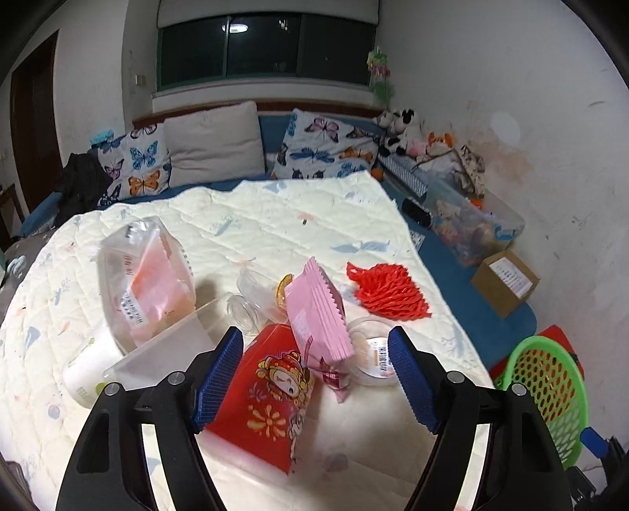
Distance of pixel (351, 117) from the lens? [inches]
56.9 in, roughly.
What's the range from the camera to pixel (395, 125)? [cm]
The camera is 131.4 cm from pixel (395, 125).
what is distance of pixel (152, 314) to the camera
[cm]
I'd say 16.7 cm.
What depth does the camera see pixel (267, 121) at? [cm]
127.8 cm or so.
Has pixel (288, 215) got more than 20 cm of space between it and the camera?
yes
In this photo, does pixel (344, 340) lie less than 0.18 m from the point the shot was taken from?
yes
